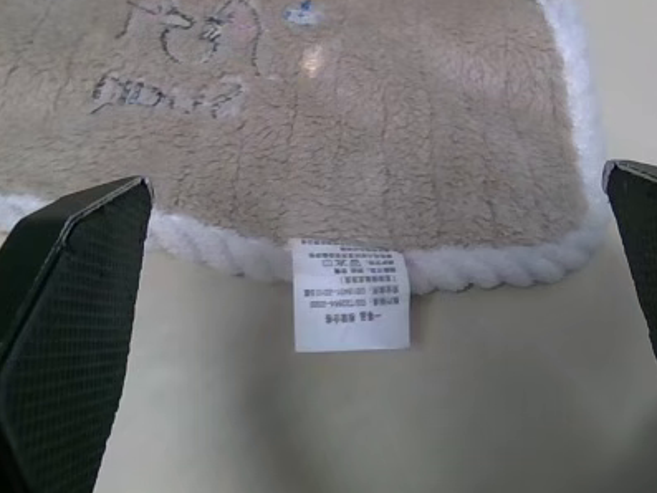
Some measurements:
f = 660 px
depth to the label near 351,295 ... 14.1 centimeters
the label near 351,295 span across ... 2.5 centimeters
